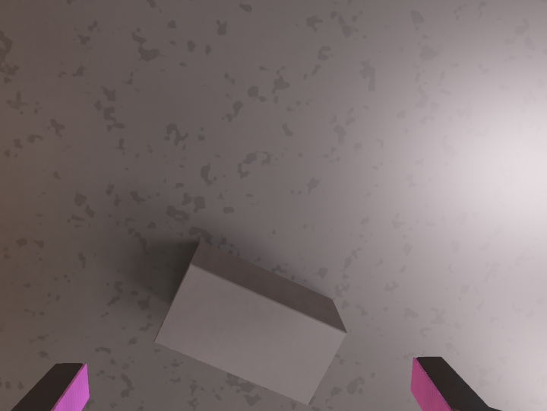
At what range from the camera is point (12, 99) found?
20.3 centimetres

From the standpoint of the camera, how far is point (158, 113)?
8.17 inches

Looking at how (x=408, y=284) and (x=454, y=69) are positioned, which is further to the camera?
(x=408, y=284)

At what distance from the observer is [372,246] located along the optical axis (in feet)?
0.74

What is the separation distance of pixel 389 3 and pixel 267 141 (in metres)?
0.09

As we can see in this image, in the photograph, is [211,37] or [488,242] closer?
[211,37]

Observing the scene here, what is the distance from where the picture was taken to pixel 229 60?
0.20 meters

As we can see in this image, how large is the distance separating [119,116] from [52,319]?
114 mm

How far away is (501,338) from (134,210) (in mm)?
213

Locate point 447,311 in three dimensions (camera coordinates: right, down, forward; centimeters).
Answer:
(9.6, 5.8, 23.4)

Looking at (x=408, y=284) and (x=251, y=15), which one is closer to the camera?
(x=251, y=15)

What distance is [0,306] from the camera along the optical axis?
222 mm

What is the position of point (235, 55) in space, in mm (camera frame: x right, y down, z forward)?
(-18, -72, 204)

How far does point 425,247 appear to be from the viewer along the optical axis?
0.742 feet

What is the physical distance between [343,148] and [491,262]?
0.10 meters

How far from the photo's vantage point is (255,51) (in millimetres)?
204

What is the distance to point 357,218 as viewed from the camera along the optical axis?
222 mm
